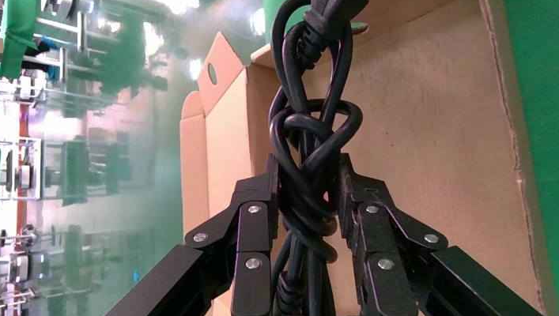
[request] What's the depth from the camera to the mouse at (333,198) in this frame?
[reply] not in view
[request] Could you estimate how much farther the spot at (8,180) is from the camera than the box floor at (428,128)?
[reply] 353.0 centimetres
